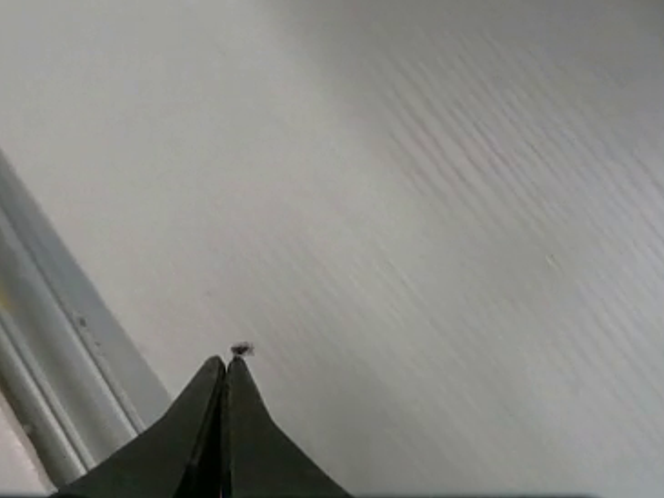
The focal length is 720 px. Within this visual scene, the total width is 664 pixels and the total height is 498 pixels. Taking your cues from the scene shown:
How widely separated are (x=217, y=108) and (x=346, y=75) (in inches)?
1.83

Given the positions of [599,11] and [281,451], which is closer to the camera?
[281,451]

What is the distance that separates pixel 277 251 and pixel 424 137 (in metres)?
0.061

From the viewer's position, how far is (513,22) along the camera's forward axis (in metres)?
0.227

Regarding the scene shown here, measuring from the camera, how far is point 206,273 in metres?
0.250

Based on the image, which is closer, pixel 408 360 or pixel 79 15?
pixel 408 360

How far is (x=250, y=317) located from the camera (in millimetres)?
245

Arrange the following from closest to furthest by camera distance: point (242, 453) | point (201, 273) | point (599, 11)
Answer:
point (242, 453) < point (599, 11) < point (201, 273)

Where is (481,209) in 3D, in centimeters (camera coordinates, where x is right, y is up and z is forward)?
(4.6, 1.2, 22.8)

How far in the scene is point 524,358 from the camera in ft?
0.733

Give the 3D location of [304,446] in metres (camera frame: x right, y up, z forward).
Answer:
(-0.009, -0.067, 0.240)

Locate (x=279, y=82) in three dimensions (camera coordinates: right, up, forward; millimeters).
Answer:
(-18, 56, 244)

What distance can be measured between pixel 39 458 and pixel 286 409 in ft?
0.350

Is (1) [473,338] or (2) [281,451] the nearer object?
(2) [281,451]

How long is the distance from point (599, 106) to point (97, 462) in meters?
0.211

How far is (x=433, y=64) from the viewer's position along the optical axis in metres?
0.232

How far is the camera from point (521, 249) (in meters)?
0.225

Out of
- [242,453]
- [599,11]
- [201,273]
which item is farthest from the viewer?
[201,273]

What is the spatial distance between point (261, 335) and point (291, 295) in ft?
0.059

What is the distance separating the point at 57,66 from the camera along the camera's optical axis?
266mm

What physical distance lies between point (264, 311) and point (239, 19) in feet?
0.332

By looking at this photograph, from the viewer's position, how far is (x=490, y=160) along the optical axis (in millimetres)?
227

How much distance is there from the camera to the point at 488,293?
22.7 centimetres
